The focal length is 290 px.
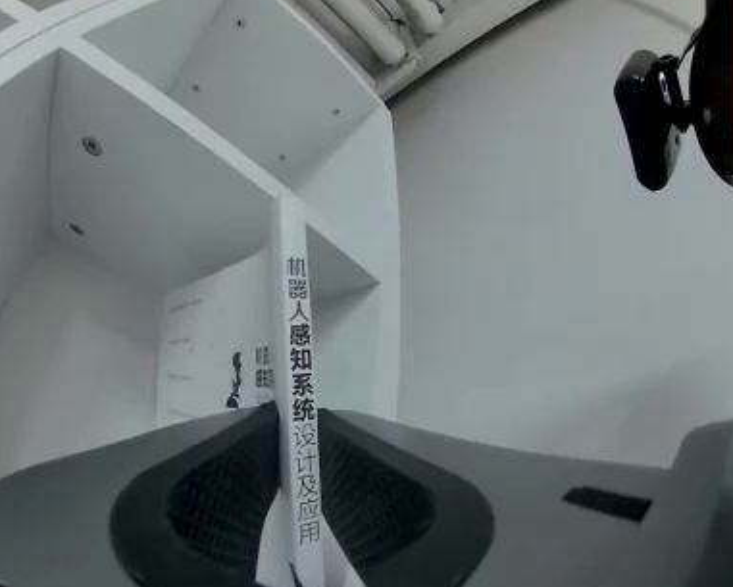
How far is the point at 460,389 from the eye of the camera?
50.8 centimetres

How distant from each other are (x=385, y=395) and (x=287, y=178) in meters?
0.420

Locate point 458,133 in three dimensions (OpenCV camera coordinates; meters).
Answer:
(0.287, -0.454, 0.786)

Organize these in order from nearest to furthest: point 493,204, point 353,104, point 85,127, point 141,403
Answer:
point 85,127
point 141,403
point 353,104
point 493,204

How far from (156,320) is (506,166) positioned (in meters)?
0.751

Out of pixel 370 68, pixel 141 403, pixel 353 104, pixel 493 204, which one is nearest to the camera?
pixel 141 403

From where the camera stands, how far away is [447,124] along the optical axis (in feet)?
2.734

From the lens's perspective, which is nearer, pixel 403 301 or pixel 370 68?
pixel 403 301

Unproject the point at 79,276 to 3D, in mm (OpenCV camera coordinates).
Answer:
(-291, -11, 207)

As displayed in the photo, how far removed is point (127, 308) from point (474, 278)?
22.83 inches

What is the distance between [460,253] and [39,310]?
0.695 m

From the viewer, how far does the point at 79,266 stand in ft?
0.681

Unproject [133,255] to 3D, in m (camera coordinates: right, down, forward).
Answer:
(-0.209, -0.032, 0.207)

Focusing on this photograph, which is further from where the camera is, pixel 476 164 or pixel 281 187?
pixel 476 164

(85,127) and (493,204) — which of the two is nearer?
(85,127)

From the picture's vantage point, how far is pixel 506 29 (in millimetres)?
835

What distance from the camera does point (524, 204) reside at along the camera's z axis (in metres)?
0.579

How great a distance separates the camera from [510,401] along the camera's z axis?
452mm

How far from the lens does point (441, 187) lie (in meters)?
0.742

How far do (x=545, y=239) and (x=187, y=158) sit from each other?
59.0 centimetres

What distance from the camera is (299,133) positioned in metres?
0.406

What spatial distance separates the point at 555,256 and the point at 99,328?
0.681 m

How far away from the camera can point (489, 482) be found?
0.059 meters
